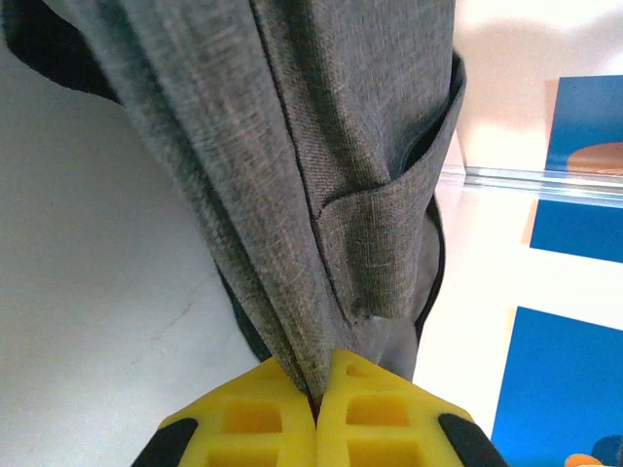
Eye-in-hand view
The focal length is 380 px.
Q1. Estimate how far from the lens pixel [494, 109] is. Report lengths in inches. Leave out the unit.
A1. 22.6

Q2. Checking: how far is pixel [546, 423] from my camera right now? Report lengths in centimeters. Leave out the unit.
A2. 60.6

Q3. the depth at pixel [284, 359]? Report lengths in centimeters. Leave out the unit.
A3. 7.2

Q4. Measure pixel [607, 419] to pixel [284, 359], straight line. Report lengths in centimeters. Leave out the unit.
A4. 72.8

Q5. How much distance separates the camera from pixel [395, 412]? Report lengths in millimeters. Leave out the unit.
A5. 70

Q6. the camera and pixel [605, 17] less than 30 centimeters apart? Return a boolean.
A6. False

